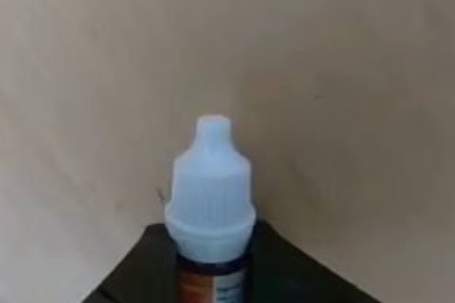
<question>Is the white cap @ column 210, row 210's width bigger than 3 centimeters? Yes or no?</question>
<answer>no</answer>
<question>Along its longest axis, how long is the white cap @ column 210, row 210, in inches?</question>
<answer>Probably 1 inch.</answer>
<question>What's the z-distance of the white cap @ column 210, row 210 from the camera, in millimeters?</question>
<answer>Approximately 94 millimeters.</answer>
